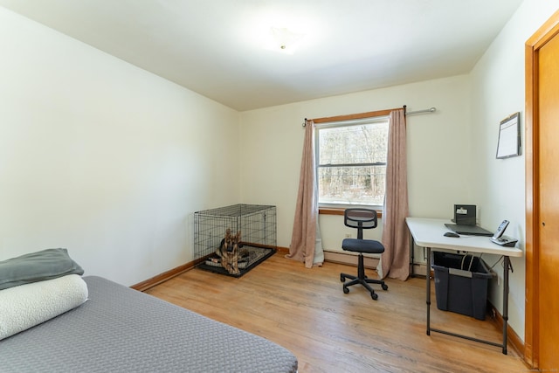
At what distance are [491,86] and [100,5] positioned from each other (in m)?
3.32

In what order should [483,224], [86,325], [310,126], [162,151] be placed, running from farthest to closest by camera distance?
[310,126] > [162,151] > [483,224] > [86,325]

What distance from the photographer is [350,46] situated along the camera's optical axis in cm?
209

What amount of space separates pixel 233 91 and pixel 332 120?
1498mm

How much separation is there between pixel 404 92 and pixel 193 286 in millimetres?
3626

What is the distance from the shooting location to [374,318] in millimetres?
1995

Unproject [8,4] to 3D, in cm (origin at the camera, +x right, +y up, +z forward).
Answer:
(-194, 130, 157)

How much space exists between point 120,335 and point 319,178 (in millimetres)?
3013

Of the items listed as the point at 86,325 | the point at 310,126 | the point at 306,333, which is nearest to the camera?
the point at 86,325

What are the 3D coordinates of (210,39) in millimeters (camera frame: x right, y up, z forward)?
(-618, 1305, 1959)

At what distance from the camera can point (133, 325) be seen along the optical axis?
1.06m

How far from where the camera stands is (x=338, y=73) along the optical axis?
8.62 feet

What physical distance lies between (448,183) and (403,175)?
515 mm

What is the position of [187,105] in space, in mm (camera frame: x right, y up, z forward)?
(-1276, 1124, 3049)

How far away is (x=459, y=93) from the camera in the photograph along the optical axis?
267 centimetres

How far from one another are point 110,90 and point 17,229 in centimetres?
144

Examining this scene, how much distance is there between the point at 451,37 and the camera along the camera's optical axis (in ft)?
6.44

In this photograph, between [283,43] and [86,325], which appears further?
[283,43]

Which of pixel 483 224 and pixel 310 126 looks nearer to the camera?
pixel 483 224

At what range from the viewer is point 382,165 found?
10.2ft

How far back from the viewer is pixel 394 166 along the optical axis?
2.90 m

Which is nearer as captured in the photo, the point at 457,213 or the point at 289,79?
the point at 457,213

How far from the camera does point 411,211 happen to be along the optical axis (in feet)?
9.52
